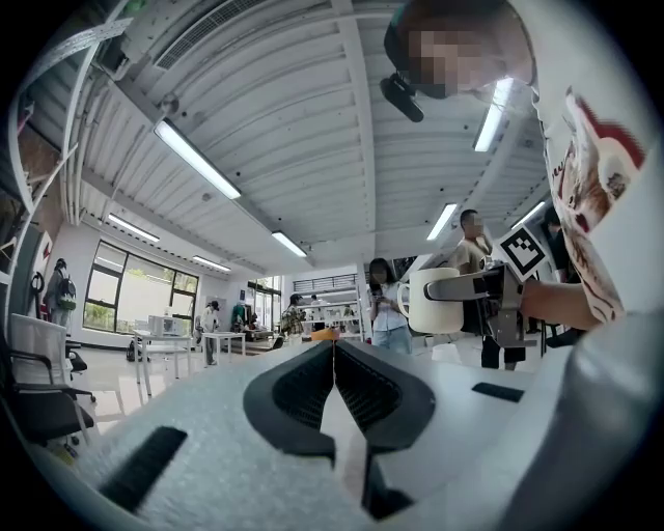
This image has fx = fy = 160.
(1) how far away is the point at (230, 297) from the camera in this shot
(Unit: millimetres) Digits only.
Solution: 5522
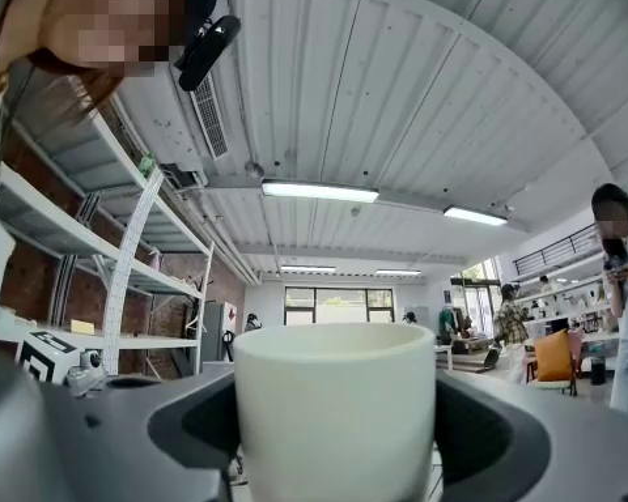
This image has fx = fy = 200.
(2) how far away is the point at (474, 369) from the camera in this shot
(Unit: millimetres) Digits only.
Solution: 3140
